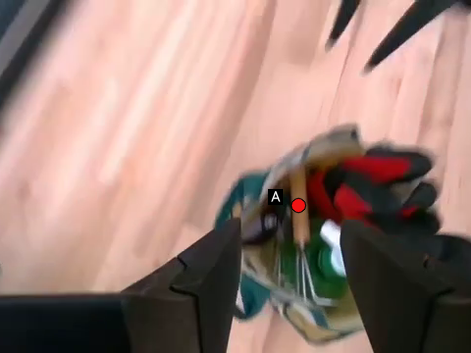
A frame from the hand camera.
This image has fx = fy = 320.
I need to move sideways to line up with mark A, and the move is 19 mm to the right.
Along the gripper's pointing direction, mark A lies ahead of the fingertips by 152 mm.
